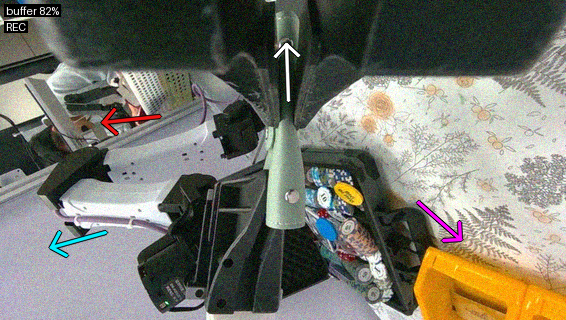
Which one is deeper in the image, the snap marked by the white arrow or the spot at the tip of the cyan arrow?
The spot at the tip of the cyan arrow.
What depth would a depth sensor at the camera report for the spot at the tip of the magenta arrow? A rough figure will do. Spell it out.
Forty-one centimetres.
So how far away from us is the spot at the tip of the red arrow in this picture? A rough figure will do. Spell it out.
One hundred thirty-seven centimetres.
